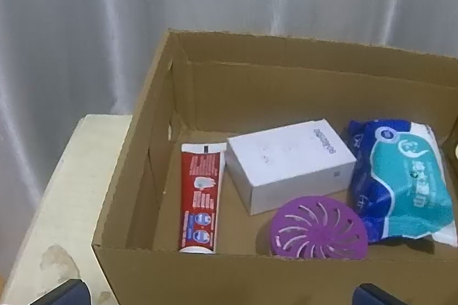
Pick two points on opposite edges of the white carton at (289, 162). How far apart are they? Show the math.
True span ≈ 8.9 cm
Endpoints: (232, 178), (346, 147)
Span in the image = √((346 - 232)² + (178 - 147)²) = 118 px
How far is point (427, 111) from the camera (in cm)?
31.9
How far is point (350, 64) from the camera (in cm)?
29.9
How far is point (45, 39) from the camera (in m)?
0.411
